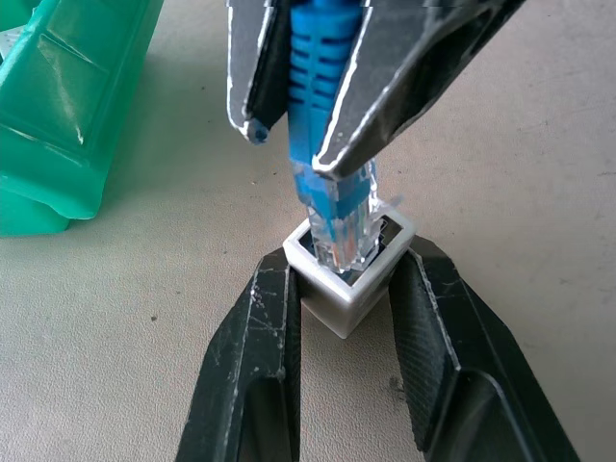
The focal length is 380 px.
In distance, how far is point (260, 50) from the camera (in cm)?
4.8

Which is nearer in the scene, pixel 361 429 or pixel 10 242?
pixel 361 429

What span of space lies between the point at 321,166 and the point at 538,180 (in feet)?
0.29

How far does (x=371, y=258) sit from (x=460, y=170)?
0.05 m

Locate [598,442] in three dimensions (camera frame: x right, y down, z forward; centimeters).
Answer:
(5.7, 4.2, 7.4)

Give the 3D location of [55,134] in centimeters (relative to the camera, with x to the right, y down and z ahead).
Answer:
(-5.9, -2.3, 8.7)

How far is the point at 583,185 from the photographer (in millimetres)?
109

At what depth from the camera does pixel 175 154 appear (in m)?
0.13

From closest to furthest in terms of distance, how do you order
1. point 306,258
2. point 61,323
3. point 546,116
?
point 306,258 → point 61,323 → point 546,116

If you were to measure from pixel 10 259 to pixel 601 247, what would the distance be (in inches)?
6.51

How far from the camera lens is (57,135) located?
0.288ft

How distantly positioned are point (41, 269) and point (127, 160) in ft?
0.14

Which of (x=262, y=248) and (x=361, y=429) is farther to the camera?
(x=262, y=248)

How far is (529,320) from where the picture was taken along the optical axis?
88mm

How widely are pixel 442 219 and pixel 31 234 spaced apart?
0.402 feet

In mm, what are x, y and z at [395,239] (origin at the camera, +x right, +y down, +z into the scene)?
(18, 2, 82)

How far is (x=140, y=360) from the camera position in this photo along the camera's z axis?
9.2 centimetres

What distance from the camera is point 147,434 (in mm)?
83

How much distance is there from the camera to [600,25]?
5.83 inches

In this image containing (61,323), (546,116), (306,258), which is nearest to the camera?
(306,258)

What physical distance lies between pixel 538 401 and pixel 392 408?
0.03m

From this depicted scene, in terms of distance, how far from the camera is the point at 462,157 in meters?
0.12
